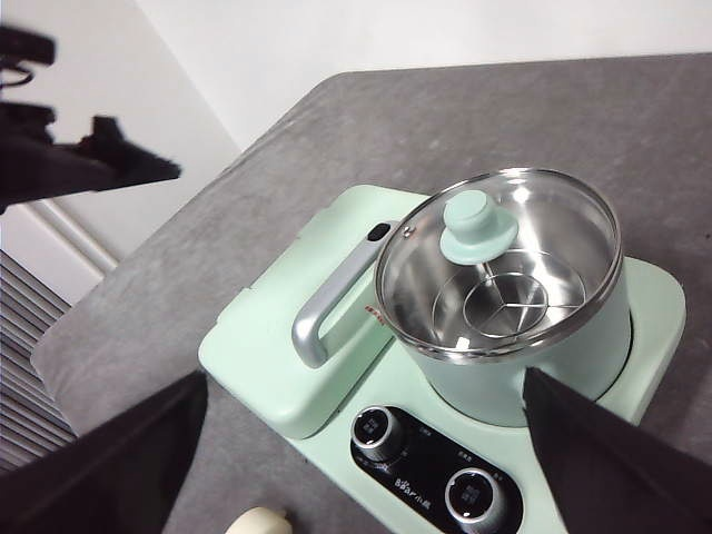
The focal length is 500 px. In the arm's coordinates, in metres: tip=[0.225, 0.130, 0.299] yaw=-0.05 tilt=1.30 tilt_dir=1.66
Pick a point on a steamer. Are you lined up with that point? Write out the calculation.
Steamer: at (501, 278)
Going straight down, the gripper lands: below the image
Gap right in the image ≈ 0.032 m
Gap up in the image ≈ 0.181 m
Image right, in the arm's axes = (cos(yaw), sin(yaw)) = (cos(-0.05), sin(-0.05)) = (0.999, -0.050)
Image up, in the arm's axes = (-sin(yaw), cos(yaw)) = (0.050, 0.999)
Move = gap right × image right + gap up × image up = 0.032 × (0.999, -0.050) + 0.181 × (0.050, 0.999) = (0.041, 0.179) m
Goal = tip + move = (0.225, 0.130) + (0.041, 0.179) = (0.266, 0.309) m
Distance to move = √(0.041² + 0.179²) = 0.184 m
Lined up (within 0.02 m)? 0.184 ≥ 0.02, so no
